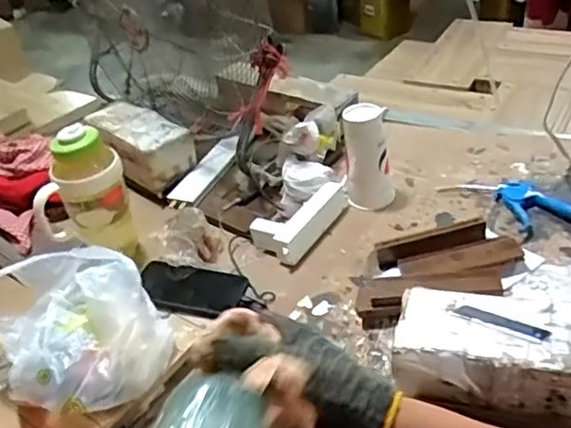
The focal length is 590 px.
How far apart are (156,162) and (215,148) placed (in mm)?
158

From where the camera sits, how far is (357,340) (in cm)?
79.5

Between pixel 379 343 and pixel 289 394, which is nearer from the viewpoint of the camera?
pixel 289 394

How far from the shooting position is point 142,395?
2.442ft

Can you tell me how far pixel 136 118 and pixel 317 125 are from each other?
1.211 ft

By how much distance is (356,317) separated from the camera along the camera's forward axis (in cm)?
81.9

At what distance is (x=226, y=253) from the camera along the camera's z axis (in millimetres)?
991

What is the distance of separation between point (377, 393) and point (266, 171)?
752 millimetres

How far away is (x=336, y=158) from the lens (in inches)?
46.87

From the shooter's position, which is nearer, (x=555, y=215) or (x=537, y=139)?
(x=555, y=215)

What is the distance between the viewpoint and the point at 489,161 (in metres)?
1.106

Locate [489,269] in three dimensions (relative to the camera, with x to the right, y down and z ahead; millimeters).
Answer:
(285, 77, 819)

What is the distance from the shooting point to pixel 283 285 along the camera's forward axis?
0.921 m

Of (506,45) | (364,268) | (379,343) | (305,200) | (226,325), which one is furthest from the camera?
(506,45)

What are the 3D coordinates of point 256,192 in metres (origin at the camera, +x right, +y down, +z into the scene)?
(-0.053, -0.039, 1.077)

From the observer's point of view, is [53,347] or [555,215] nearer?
[53,347]

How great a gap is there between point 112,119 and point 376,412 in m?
0.950

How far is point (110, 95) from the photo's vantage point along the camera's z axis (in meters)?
1.460

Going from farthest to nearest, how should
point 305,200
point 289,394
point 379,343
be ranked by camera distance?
1. point 305,200
2. point 379,343
3. point 289,394

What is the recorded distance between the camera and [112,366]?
2.354ft

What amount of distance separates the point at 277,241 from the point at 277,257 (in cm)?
3.3

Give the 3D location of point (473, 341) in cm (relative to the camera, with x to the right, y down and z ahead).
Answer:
(19.8, 13.5, 61.7)

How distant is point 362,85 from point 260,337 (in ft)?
6.325
